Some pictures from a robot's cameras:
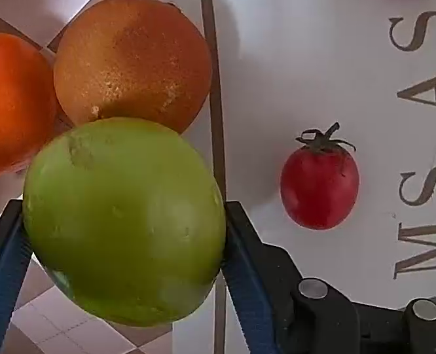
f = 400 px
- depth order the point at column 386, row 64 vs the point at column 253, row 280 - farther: The point at column 386, row 64.
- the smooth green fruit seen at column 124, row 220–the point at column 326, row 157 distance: 7.6 cm.
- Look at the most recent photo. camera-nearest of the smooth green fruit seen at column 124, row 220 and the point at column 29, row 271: The smooth green fruit seen at column 124, row 220.
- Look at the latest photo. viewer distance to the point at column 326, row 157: 13.5 cm.
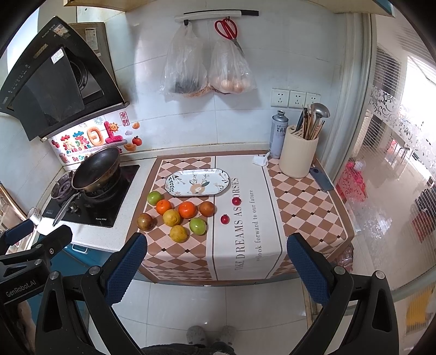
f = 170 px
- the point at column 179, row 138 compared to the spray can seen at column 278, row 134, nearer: The spray can seen at column 278, row 134.
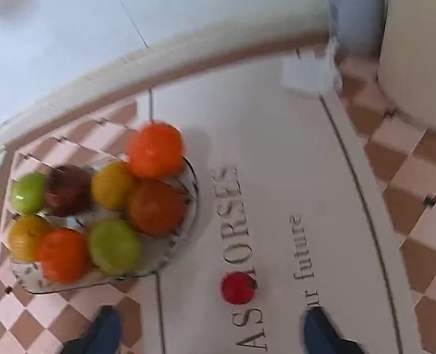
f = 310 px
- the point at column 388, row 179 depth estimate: 30.1 cm.
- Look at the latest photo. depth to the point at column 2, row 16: 32.7 cm.
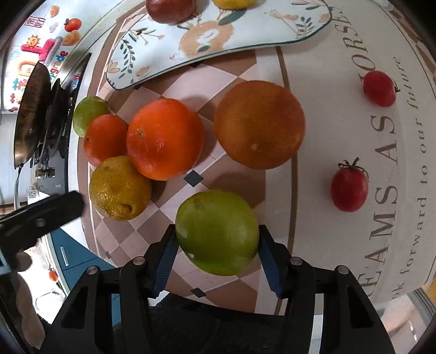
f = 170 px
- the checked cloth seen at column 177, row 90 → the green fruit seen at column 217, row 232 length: 14.2 cm.
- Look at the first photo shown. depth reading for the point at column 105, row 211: 8.7 cm.
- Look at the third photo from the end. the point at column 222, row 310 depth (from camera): 95.3 cm.
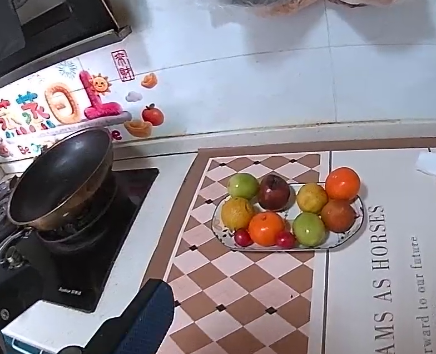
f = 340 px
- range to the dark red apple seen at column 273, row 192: 60.6 cm.
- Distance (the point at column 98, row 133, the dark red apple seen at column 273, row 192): 46.6 cm.
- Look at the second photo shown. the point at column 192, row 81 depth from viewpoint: 55.0 cm.
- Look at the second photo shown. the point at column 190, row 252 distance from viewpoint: 51.7 cm.
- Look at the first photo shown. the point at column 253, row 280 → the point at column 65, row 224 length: 4.4 cm.
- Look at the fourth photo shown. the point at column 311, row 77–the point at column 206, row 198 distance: 12.8 cm.
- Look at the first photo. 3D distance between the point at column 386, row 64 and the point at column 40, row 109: 14.0 cm.
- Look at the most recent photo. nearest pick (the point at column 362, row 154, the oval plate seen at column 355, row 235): The oval plate seen at column 355, row 235.
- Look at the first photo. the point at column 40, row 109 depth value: 15.0 cm.
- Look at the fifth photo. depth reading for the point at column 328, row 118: 74.3 cm.
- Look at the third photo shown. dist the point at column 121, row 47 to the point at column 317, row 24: 30.2 cm.
